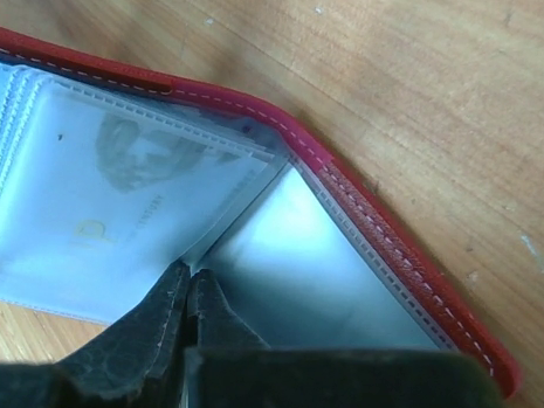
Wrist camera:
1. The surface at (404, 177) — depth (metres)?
0.108
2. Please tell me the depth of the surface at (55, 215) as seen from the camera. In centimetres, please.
11.8
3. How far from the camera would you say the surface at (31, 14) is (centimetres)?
19.9
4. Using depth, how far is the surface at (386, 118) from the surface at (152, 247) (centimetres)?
6.8
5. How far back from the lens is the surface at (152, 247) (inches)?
5.2
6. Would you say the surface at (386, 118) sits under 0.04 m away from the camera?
no
